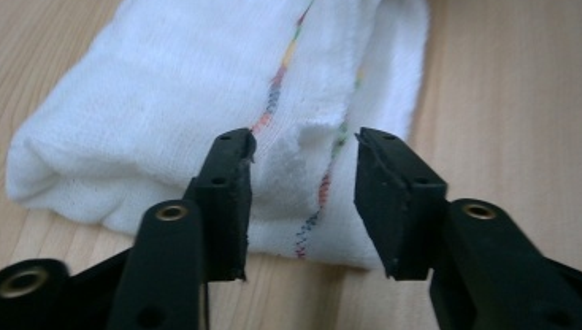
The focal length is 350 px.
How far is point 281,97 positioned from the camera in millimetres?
119

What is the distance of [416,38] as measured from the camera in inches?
6.57

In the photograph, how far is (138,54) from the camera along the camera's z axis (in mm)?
121

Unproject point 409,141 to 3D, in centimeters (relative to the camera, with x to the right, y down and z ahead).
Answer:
(5.0, -1.0, 14.7)

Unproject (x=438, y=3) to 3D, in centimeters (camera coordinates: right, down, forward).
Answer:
(7.7, -8.4, 18.2)

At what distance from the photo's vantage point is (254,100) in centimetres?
11.9

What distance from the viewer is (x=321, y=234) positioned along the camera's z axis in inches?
4.22

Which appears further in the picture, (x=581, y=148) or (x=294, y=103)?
(x=581, y=148)

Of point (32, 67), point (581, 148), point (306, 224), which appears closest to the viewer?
point (306, 224)

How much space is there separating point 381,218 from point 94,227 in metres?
0.114

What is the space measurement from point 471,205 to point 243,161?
0.172 ft

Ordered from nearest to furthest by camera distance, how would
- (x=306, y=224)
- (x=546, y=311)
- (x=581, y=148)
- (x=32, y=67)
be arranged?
(x=546, y=311)
(x=306, y=224)
(x=581, y=148)
(x=32, y=67)

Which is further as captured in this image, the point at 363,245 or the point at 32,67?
the point at 32,67

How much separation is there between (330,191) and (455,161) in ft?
0.210

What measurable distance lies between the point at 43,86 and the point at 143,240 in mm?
152

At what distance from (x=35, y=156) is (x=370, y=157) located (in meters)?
0.110

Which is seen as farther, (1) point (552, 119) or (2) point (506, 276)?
(1) point (552, 119)

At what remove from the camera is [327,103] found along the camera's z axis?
0.119 m

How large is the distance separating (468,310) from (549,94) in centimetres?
13.4

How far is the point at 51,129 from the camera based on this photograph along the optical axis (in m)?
0.110

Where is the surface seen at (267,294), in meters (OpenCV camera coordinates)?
(-0.009, 0.047, 0.124)

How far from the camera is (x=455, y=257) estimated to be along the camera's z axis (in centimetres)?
6.7

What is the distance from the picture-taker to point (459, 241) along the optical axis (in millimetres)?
66
